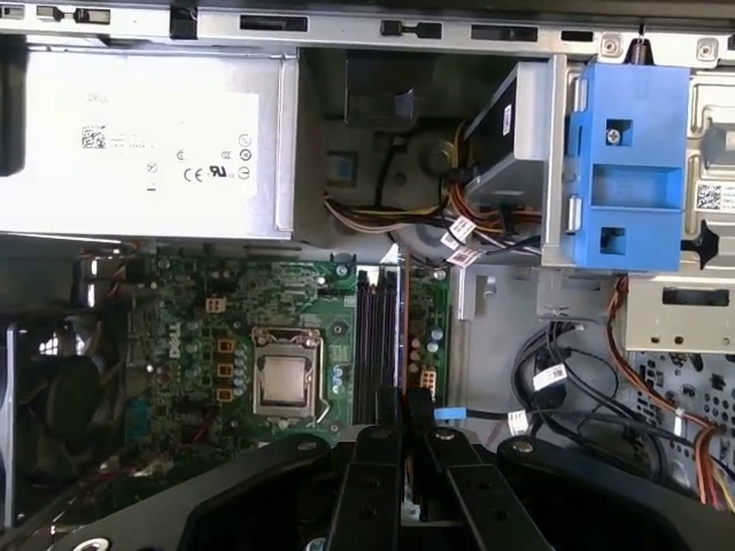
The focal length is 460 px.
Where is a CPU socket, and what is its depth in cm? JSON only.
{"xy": [287, 362], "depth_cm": 33.6}
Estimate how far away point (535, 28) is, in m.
0.181
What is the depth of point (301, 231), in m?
0.218
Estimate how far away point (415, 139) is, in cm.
34.3
